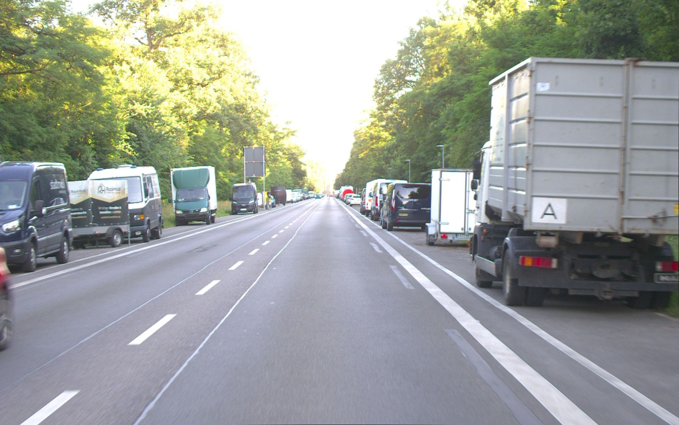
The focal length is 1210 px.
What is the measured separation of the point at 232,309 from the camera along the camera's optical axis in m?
16.2

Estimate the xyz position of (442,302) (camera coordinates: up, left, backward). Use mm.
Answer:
(-1337, -1497, -17203)

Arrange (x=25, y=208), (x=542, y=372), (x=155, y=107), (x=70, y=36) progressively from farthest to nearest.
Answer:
1. (x=155, y=107)
2. (x=70, y=36)
3. (x=25, y=208)
4. (x=542, y=372)

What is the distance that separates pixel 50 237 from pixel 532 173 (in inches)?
565

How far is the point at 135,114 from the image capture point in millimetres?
71443

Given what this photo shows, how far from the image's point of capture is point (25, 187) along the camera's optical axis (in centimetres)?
2722

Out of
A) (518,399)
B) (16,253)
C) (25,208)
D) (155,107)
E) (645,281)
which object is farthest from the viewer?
(155,107)

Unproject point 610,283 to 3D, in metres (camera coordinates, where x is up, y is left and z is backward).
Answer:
(-0.97, -3.56, -15.79)

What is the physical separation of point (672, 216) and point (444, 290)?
5726mm

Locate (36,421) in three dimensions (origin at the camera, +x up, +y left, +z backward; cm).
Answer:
(-144, 204, -823)

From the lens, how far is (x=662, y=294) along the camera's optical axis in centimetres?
1543

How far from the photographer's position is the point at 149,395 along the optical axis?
9.21 metres

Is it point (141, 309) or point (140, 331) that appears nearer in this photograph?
point (140, 331)

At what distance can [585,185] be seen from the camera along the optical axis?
1442 centimetres

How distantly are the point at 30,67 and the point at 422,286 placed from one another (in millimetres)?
37583

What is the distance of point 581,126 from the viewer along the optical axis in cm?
1441

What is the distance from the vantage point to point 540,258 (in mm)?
15889

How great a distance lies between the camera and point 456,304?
17.1 m

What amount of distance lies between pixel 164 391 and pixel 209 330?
4.15 m

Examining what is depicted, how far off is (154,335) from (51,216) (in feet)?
44.1

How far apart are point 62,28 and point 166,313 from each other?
33.4 meters

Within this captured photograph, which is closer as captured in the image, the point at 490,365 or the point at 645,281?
the point at 490,365

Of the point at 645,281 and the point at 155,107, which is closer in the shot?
the point at 645,281
